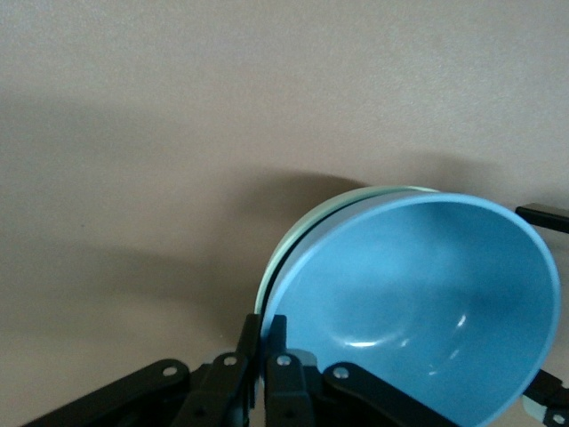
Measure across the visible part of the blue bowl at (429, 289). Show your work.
Actual size ≈ 10.9 cm
Opposite edges: (298, 242), (551, 344)
Size in the image = √((551 - 298)² + (344 - 242)²) = 273 px
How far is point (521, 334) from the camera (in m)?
0.147
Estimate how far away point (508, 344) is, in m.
0.151
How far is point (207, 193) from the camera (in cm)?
19.9
